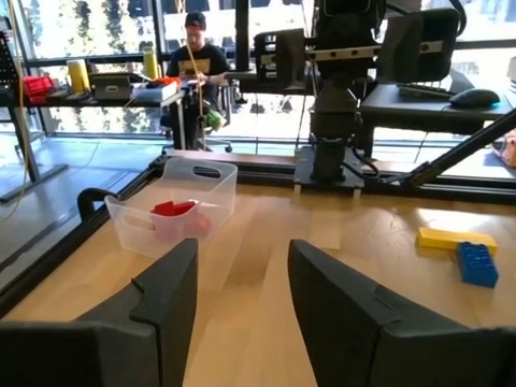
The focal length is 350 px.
How far must the end effector travel sideways and vertically to aim directly at the small blue plastic brick? Roughly is fine.
Right by 32cm and down by 17cm
How far is the small blue plastic brick beyond where the jaws currently end, along the gripper axis? Roughly is fine.
27cm
